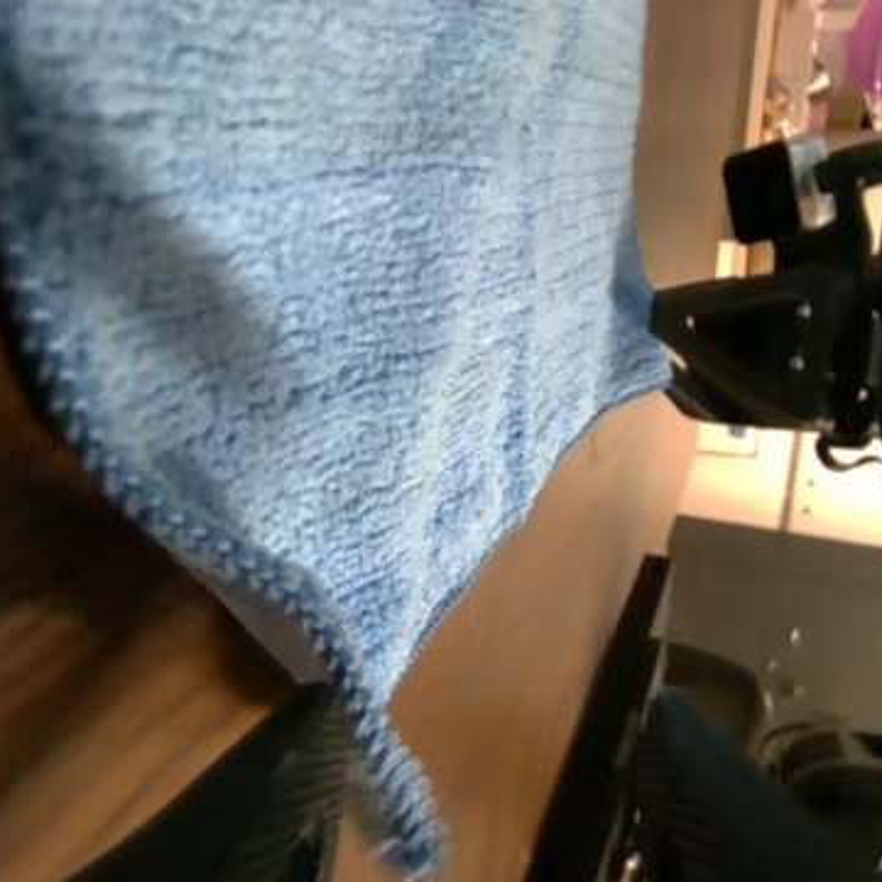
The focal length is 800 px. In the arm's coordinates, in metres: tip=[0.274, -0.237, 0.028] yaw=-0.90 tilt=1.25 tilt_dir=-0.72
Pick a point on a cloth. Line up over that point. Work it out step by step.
Cloth: at (309, 182)
Where the gripper would land: (190, 660)
Offset right in the image ≈ 0.027 m
Offset up in the image ≈ 0.063 m
Image right, in the arm's axes = (cos(yaw), sin(yaw)) = (cos(-0.90), sin(-0.90)) = (0.622, -0.783)
Image up, in the arm's axes = (-sin(yaw), cos(yaw)) = (0.783, 0.622)
Move = offset right * image right + offset up * image up = 0.027 * (0.622, -0.783) + 0.063 * (0.783, 0.622) = (0.066, 0.018) m
Target = tip + move = (0.274, -0.237) + (0.066, 0.018) = (0.340, -0.219) m
Distance to move = sqrt(0.066^2 + 0.018^2) = 0.068 m
Lined up before moving (within 0.02 m)? 0.068 >= 0.02, so no
